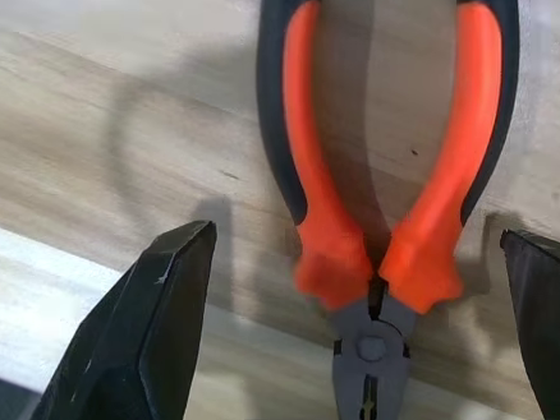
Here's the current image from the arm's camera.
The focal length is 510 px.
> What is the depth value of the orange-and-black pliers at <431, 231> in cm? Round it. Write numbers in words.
Eleven centimetres
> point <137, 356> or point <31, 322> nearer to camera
Point <137, 356>
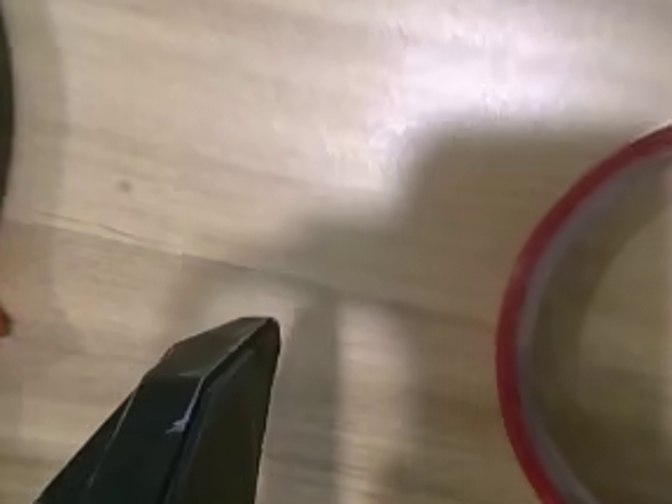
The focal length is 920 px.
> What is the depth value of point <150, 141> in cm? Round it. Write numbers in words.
Eighteen centimetres
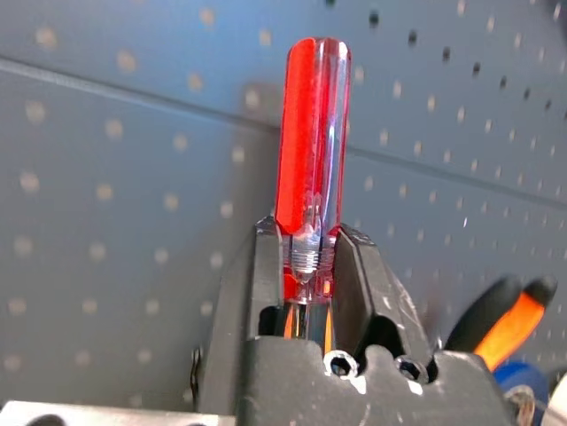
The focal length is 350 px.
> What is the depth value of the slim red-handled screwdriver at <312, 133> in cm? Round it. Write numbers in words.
Eleven centimetres
